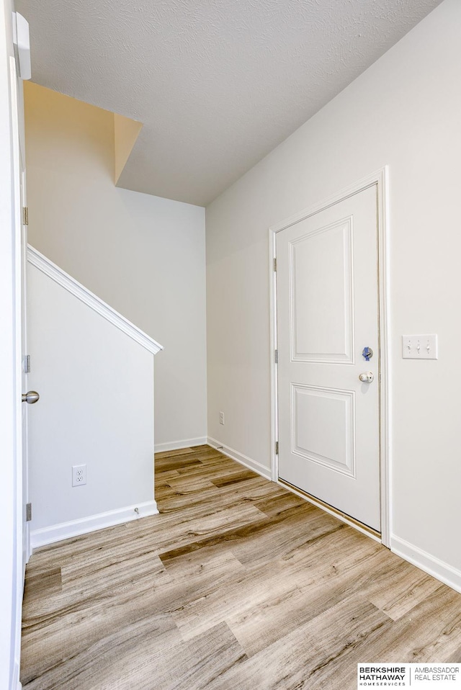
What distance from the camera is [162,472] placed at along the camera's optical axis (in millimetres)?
2781

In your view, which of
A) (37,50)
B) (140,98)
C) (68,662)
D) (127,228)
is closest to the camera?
(68,662)

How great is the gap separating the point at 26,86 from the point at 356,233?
3202 millimetres

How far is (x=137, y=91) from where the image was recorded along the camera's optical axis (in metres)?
1.94

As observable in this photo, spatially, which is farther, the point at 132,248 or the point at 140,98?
the point at 132,248

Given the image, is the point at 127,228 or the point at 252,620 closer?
the point at 252,620

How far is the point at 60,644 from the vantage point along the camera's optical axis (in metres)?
1.19

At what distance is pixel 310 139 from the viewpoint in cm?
217

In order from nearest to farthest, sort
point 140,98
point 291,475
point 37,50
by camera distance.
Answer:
point 37,50 → point 140,98 → point 291,475

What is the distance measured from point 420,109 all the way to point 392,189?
13.7 inches

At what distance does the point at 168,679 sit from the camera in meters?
1.06

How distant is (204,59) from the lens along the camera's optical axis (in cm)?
172

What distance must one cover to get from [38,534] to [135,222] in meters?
2.62

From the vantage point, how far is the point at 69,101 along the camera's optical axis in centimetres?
293

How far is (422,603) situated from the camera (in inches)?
52.8

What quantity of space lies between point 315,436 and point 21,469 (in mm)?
1711

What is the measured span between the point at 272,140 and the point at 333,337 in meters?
1.53

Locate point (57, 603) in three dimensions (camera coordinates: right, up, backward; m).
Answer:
(-0.72, -1.08, -1.37)

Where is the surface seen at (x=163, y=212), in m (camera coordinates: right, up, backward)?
(-0.68, 1.35, -3.34)

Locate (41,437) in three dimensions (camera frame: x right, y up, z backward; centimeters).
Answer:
(-103, -50, -178)

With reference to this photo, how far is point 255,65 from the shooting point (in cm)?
176

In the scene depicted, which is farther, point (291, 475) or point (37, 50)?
point (291, 475)

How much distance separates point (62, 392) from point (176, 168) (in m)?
2.03
